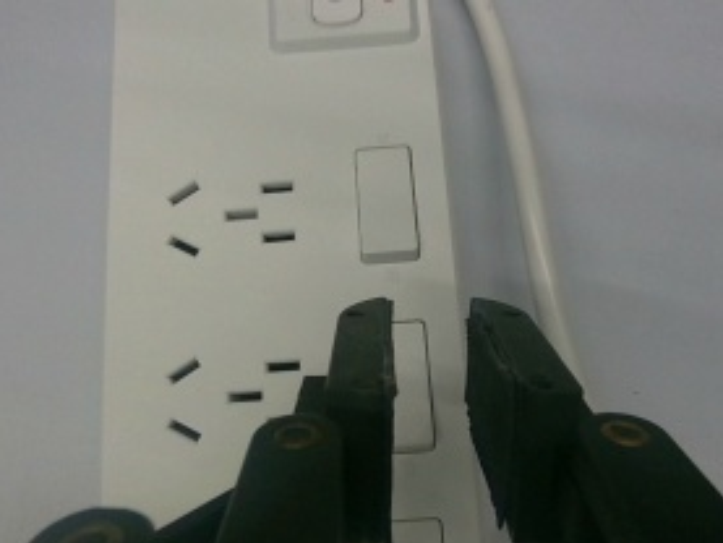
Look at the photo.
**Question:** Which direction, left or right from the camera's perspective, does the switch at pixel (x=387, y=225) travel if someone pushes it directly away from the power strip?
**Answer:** right

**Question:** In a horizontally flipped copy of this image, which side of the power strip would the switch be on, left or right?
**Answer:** left

